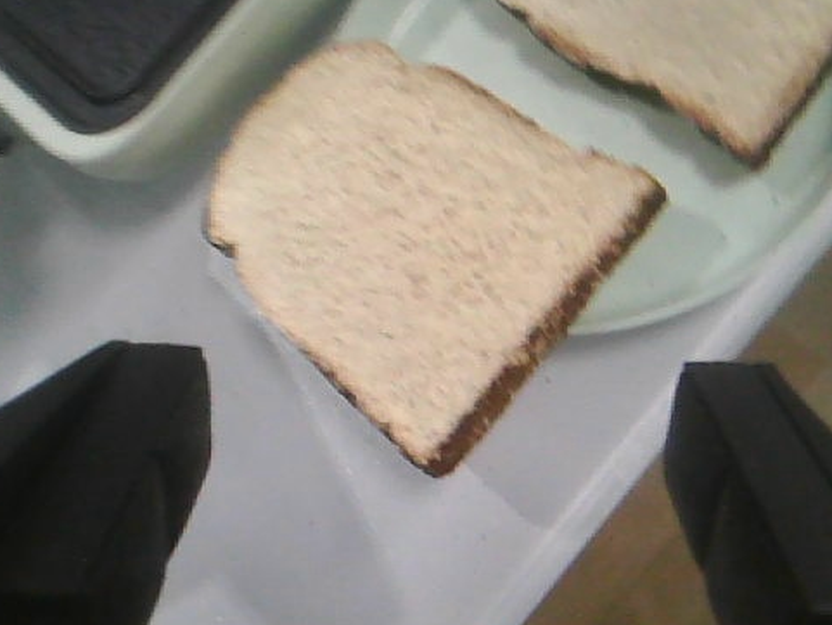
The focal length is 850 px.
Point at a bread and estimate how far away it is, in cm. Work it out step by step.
Location: (421, 238)
Edges: (303, 350), (502, 104)
Apparent size = sqrt((502 - 303)**2 + (350 - 104)**2) = 316 px
Actual size ~ 10.3 cm
Depth = focal length * actual size / apparent size = 850 * 10.3 / 316 = 27.7 cm
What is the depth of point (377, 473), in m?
0.284
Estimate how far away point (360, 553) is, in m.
0.276
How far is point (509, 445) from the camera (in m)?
0.274
